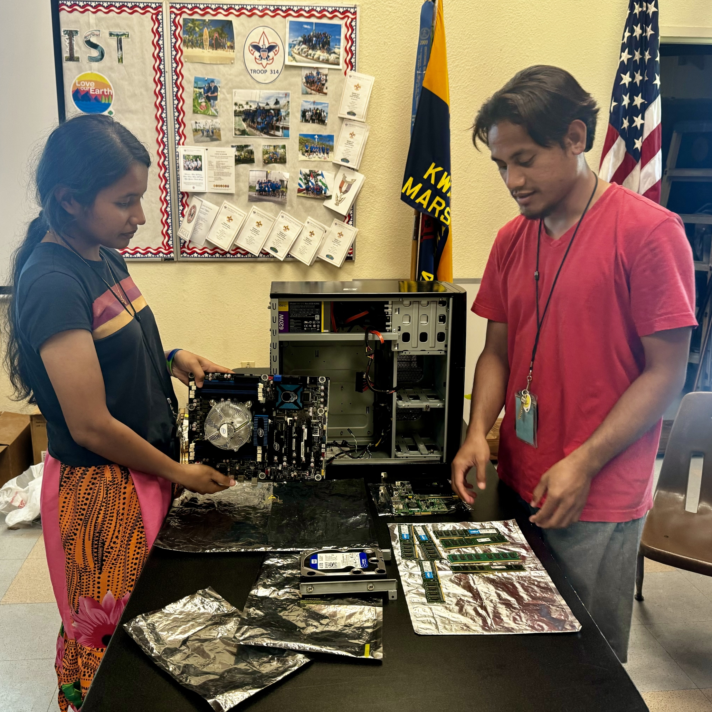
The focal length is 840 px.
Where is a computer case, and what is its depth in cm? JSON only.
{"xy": [384, 382], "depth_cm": 190.9}
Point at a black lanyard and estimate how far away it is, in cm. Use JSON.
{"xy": [554, 280], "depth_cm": 150.9}
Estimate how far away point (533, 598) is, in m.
1.343
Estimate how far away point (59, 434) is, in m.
1.522
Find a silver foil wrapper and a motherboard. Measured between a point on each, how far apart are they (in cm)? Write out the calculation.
Silver foil wrapper: at (270, 518), depth ≈ 155.5 cm
Motherboard: at (258, 425), depth ≈ 157.4 cm
Difference across the image ≈ 17.2 cm
Depth difference = 157.4 - 155.5 = 1.9 cm
Distance = sqrt(difference across the image^2 + depth difference^2) = sqrt(17.2^2 + 1.9^2) = 17.3 cm
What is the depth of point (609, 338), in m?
1.453
